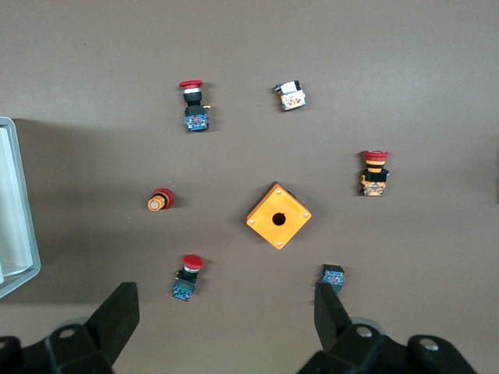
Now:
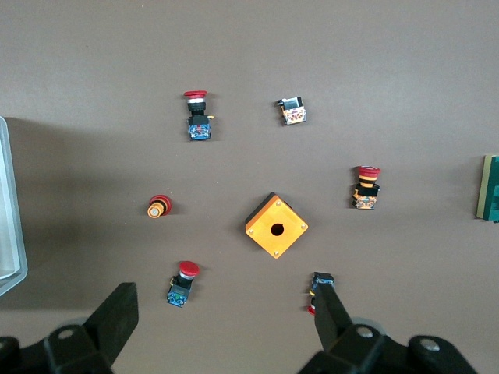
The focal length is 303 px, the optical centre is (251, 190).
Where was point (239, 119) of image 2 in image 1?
[237, 108]
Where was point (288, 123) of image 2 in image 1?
[287, 108]
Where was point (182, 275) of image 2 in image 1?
[186, 269]
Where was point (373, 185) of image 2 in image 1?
[382, 169]
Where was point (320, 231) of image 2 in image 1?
[326, 221]
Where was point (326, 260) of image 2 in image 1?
[335, 251]
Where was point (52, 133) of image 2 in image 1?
[56, 131]
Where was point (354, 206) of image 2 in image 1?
[362, 193]
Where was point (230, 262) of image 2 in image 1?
[235, 255]
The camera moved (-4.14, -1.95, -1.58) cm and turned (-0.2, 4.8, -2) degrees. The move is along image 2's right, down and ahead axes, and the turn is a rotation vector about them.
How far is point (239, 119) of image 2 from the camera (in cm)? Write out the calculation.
Same point in image 1: (237, 108)
Lens distortion: small
Corrected for the turn = (237, 108) rotated by (0.2, -4.8, 2) degrees = (214, 105)
Parallax in x = 214 - 239 = -25 px
Pixels from centre = 214 - 251 = -37 px
Depth = (focal length × move right - pixels from centre × move ahead) / parallax = (303 × (-4.14) - (-37) × (-1.58)) / (-25) = (-1254.42 - 58.46) / (-25) = -1312.88 / (-25) = 52.5 cm
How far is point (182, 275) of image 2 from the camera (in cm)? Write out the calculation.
Same point in image 1: (186, 269)
Lens distortion: small
Corrected for the turn = (186, 269) rotated by (0.2, -4.8, 2) degrees = (156, 267)
Parallax in x = 156 - 182 = -26 px
Pixels from centre = 156 - 251 = -95 px
Depth = (focal length × move right - pixels from centre × move ahead) / parallax = (303 × (-4.14) - (-95) × (-1.58)) / (-26) = (-1254.42 - 150.1) / (-26) = -1404.52 / (-26) = 54.0 cm
